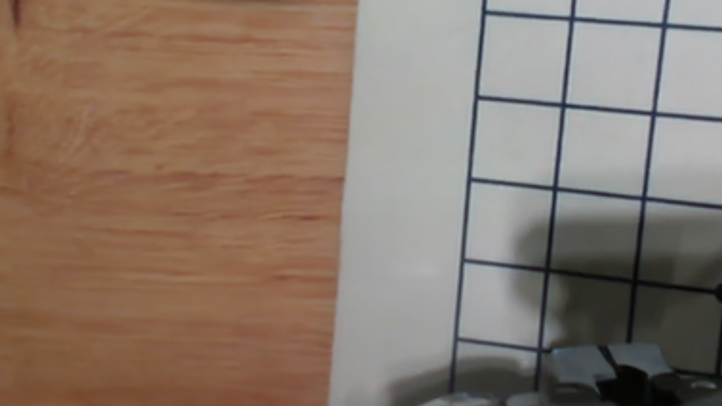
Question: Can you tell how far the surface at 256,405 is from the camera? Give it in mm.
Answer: From the lens, the surface at 256,405 is about 264 millimetres away.

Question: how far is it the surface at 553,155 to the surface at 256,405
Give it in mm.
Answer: distance from the surface at 553,155 to the surface at 256,405 is roughly 115 millimetres

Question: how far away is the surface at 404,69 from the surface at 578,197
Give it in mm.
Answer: The surface at 578,197 and the surface at 404,69 sit about 59 millimetres from each other.

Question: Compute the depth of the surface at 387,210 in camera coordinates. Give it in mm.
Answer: The surface at 387,210 sits 243 millimetres from the camera.

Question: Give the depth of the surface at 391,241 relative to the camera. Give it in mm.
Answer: Looking through the camera, the surface at 391,241 is about 244 millimetres away.

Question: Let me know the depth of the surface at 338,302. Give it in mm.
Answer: From the viewpoint of this photo, the surface at 338,302 is 252 millimetres away.

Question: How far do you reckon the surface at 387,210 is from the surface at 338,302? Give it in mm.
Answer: The vector from the surface at 387,210 to the surface at 338,302 has a length of 31 millimetres.

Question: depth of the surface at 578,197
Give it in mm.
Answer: From the lens, the surface at 578,197 is about 228 millimetres away.

